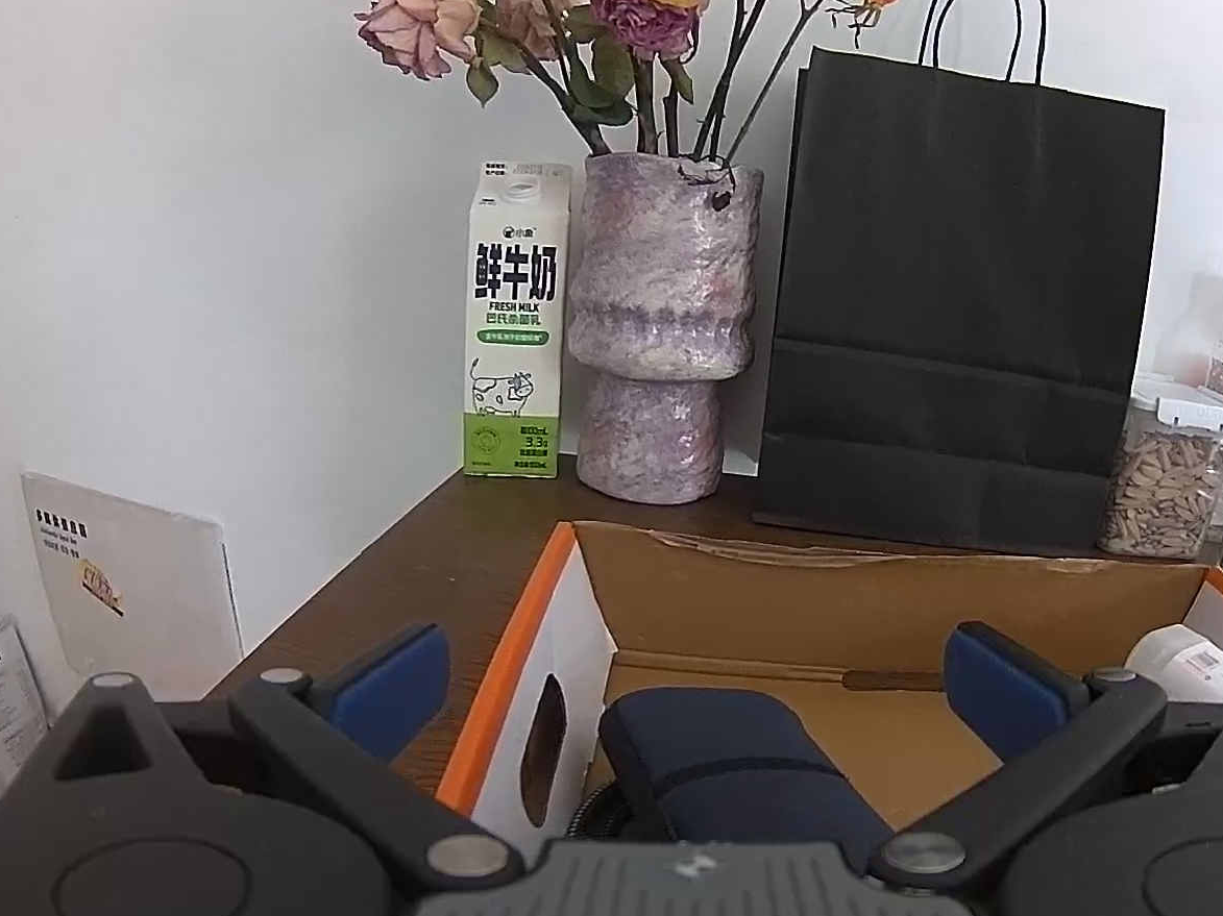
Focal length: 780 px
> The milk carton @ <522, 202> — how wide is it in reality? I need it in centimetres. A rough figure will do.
Maybe 7 centimetres.
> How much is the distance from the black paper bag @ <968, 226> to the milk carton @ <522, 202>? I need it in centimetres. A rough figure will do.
~31 centimetres
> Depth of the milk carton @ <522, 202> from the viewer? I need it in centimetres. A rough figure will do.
The milk carton @ <522, 202> sits about 53 centimetres away.
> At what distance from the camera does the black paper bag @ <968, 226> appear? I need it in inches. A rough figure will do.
Roughly 19 inches.
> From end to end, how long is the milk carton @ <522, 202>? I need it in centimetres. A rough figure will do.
Approximately 23 centimetres.
